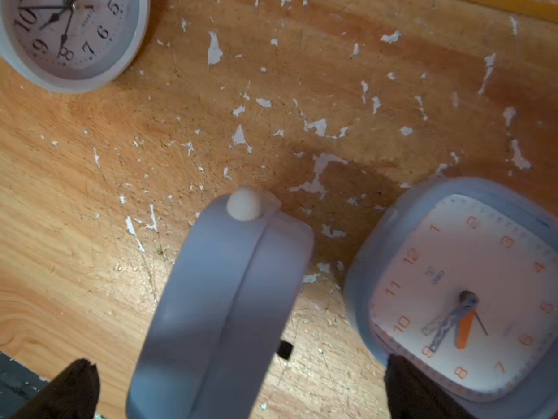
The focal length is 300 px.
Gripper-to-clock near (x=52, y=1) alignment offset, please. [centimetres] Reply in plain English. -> About 9 centimeters to the left and 10 centimeters up.
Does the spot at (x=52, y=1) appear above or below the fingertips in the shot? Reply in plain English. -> In the shot, the spot at (x=52, y=1) is above the fingertips.
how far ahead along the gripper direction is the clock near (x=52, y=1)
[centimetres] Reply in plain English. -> 10 centimeters ahead.
